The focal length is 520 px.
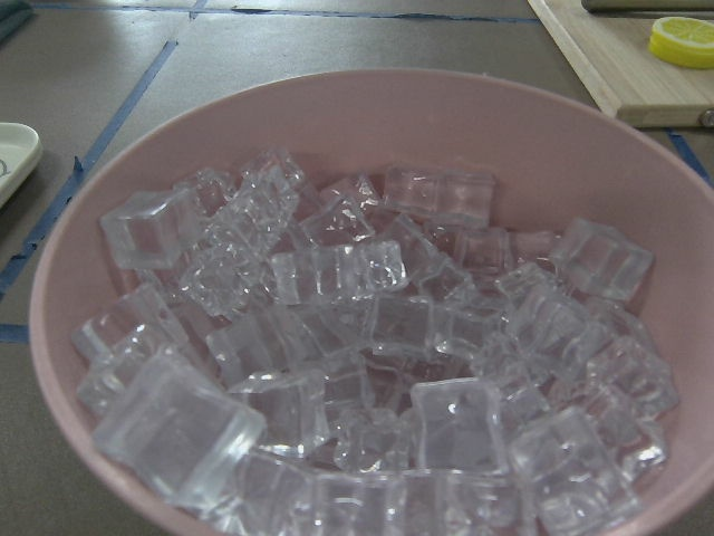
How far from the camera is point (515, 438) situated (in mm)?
135

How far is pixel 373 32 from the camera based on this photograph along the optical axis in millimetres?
479

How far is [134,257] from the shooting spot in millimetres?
178

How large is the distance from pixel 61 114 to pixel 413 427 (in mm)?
371

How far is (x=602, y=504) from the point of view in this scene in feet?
0.392

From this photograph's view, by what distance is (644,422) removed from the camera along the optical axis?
14.3 centimetres

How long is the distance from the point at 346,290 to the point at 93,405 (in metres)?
0.098

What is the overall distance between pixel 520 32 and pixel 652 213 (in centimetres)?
36.1

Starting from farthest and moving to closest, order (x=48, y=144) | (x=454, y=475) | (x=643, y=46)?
(x=643, y=46) → (x=48, y=144) → (x=454, y=475)

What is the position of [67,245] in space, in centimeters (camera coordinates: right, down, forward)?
(-8.8, -0.8, 15.7)

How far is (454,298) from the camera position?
20.9 cm

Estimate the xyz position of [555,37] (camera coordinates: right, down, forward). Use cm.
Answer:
(17.6, -20.8, 46.2)

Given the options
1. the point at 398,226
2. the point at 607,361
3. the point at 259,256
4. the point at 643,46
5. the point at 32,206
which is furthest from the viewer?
the point at 643,46

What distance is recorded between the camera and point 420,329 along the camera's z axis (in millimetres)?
200

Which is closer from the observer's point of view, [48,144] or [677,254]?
[677,254]

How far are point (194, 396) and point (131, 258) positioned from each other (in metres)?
0.076

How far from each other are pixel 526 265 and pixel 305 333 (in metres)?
0.096

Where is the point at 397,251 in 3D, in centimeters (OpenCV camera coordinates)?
(1.6, -0.8, 20.4)

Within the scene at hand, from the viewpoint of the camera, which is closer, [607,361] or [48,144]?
[607,361]

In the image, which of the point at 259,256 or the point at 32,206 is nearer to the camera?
the point at 259,256

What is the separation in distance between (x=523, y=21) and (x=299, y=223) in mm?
404

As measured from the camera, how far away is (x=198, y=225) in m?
0.194

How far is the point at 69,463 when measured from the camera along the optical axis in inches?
8.02
